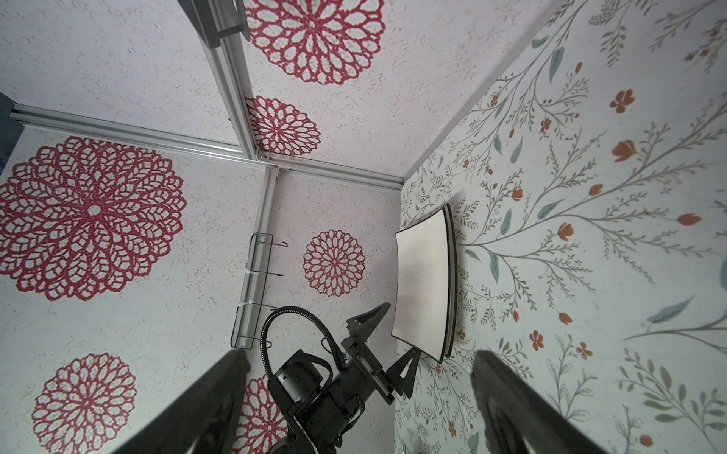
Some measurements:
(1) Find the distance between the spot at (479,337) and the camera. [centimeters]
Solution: Close to 33.8 centimeters.
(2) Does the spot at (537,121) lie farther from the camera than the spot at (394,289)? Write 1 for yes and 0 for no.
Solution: 0
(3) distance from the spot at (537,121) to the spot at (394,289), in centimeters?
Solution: That's roughly 51.8 centimeters.
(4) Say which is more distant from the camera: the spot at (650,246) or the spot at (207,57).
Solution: The spot at (207,57) is deeper.
